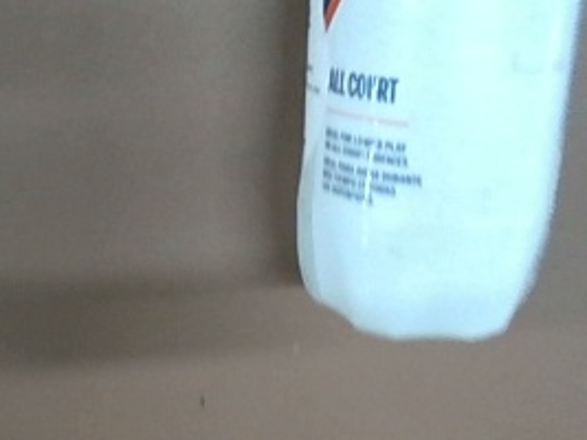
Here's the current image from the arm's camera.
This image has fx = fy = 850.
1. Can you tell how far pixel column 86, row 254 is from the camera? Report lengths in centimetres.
29.1 centimetres.
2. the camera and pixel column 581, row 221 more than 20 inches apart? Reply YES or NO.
NO.
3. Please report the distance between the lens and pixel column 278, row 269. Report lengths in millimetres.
301 millimetres.
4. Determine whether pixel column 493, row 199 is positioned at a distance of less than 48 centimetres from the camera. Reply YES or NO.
YES.
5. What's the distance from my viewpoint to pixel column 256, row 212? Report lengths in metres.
0.293 metres.
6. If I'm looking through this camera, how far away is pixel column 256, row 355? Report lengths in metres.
0.310 metres.
